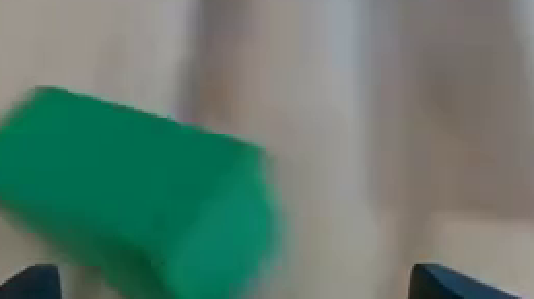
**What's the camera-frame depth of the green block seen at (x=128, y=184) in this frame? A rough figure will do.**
about 12 centimeters

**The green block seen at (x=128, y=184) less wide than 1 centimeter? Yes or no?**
no

